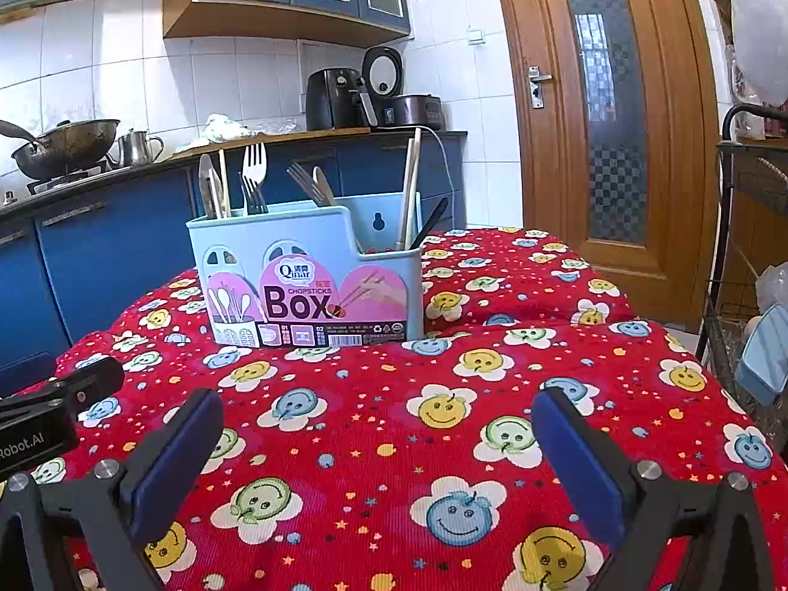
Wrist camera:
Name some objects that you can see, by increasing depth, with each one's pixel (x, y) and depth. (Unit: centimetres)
1. white plastic bag: [218, 128], 87.4 cm
2. silver metal kettle: [133, 147], 94.6 cm
3. black air fryer: [332, 100], 126.1 cm

